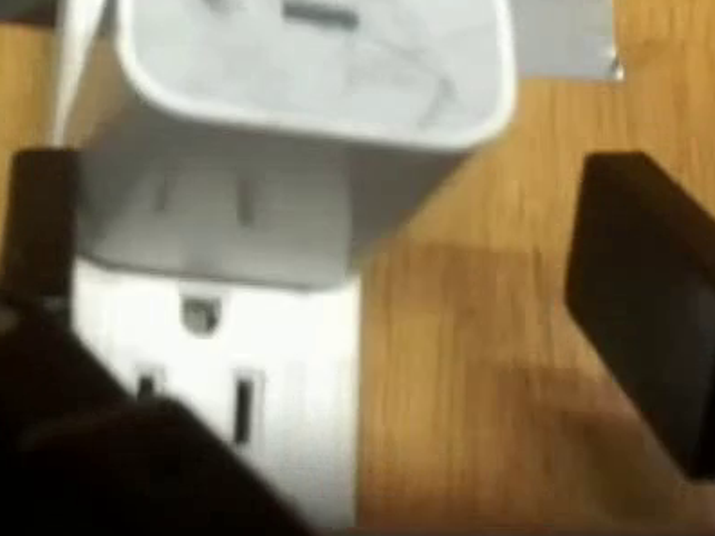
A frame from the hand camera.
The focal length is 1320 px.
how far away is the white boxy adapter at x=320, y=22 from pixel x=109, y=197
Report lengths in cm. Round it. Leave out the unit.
3
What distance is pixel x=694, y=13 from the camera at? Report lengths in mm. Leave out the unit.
233
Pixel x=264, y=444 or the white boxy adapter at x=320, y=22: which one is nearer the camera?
white boxy adapter at x=320, y=22
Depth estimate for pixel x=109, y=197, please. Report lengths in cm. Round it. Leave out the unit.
15
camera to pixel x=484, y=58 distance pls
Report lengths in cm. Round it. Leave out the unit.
14
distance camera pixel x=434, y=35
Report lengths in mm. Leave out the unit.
143
